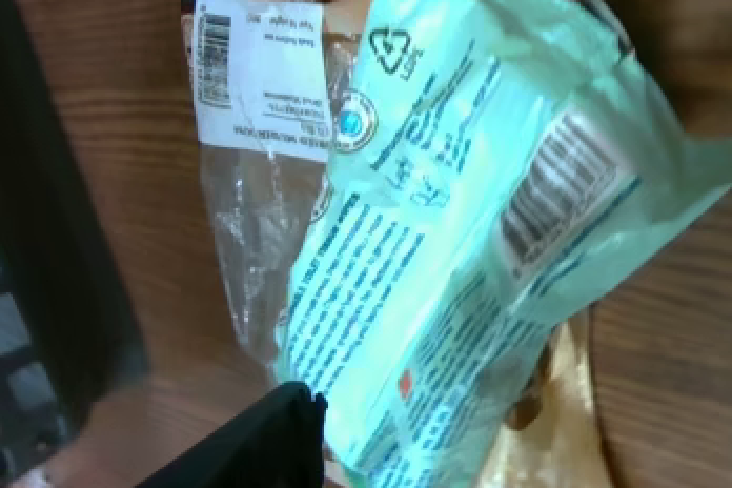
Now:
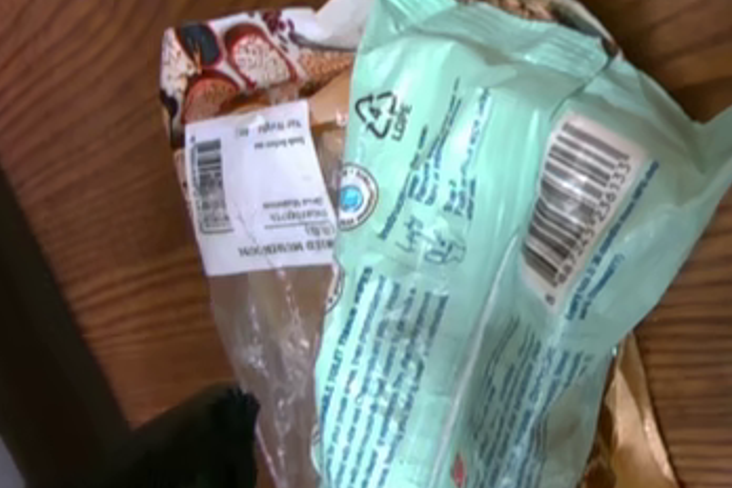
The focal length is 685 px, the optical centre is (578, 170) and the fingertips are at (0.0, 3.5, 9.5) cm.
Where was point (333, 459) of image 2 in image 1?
[295, 346]
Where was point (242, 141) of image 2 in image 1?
[253, 27]
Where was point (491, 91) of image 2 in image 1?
[502, 63]
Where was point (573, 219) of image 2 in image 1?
[553, 207]
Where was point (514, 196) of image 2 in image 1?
[504, 166]
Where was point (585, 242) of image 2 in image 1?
[559, 232]
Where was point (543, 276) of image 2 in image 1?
[515, 250]
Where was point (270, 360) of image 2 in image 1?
[248, 231]
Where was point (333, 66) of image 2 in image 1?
out of view
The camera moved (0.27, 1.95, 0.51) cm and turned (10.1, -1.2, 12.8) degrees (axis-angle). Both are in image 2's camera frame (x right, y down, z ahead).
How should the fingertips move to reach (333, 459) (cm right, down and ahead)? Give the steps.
Match in image 1: (295, 346)
Lens distortion: small
Corrected for the turn = (295, 346) rotated by (-10.1, 1.2, -12.8) degrees = (355, 542)
Parallax in y = 542 − 459 = 83 px
Pixels from centre = 542 − 170 = 372 px
Depth = (focal length × move down − pixels from centre × move ahead) / parallax = (685 × 1.95 − 372 × 0.51) / 83 = (1335.75 − 189.72) / 83 = 1146.03 / 83 = 13.8 cm
Right of the camera = (x − centre x) × depth / focal length = (333 − 578) × 13.8 / 685 = -4.9 cm
Down from the camera = (y − centre y) × depth / focal length = (459 − 170) × 13.8 / 685 = 5.8 cm
From the fingertips = (right, down, depth) − fingertips = (-4.9, 5.8, 13.8) − (0.0, 3.5, 9.5) = (-4.9, 2.3, 4.3) cm
Between the fingers? no
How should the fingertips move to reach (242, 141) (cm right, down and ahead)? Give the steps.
Match in image 1: (253, 27)
Lens distortion: small
Corrected for the turn = (253, 27) rotated by (-10.1, 1.2, -12.8) degrees = (264, 221)
Parallax in y = 221 − 141 = 80 px
Pixels from centre = 221 − 170 = 51 px
Depth = (focal length × move down − pixels from centre × move ahead) / parallax = (685 × 1.95 − 51 × 0.51) / 80 = (1335.75 − 26.01) / 80 = 1309.74 / 80 = 16.4 cm
Right of the camera = (x − centre x) × depth / focal length = (242 − 578) × 16.4 / 685 = -8.0 cm
Down from the camera = (y − centre y) × depth / focal length = (141 − 170) × 16.4 / 685 = -0.7 cm
From the fingertips = (right, down, depth) − fingertips = (-8.0, -0.7, 16.4) − (0.0, 3.5, 9.5) = (-8.0, -4.2, 6.9) cm
Between the fingers? no
